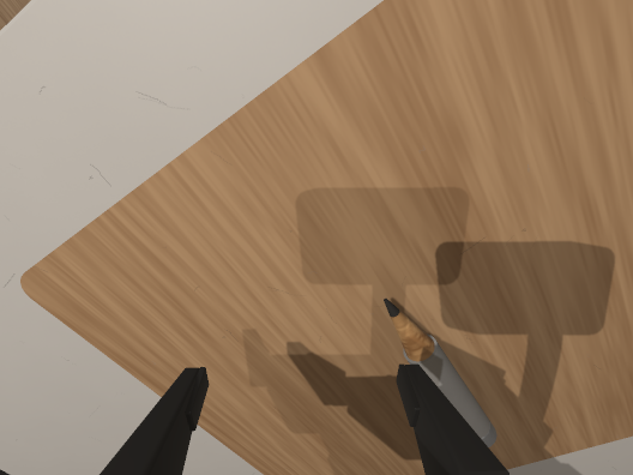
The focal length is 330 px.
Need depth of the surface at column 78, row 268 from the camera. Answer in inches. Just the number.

6.3

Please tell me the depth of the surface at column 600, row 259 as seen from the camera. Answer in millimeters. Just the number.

159

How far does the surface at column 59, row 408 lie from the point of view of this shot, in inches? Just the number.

8.4

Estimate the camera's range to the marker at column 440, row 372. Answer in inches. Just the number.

6.7

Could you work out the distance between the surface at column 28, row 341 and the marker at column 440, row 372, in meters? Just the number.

0.235

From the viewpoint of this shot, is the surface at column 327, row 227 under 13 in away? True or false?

true

